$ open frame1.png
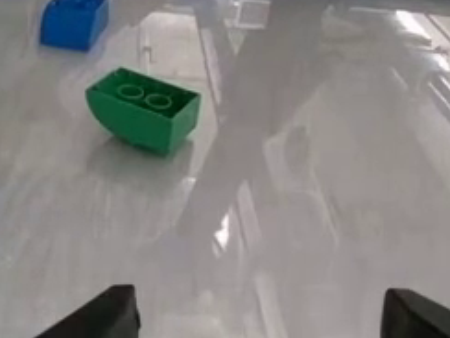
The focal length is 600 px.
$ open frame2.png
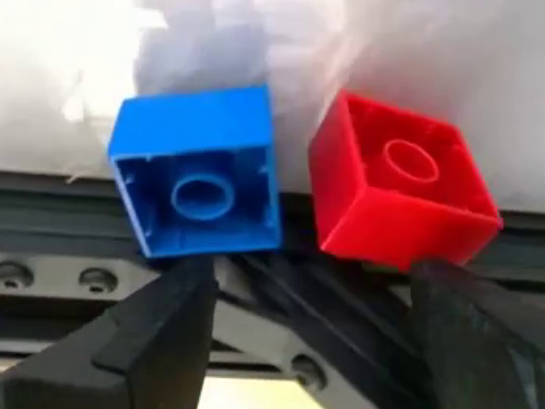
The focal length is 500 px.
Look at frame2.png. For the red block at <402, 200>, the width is 4.0 centimetres.
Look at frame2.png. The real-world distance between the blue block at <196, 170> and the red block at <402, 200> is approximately 3.7 centimetres.
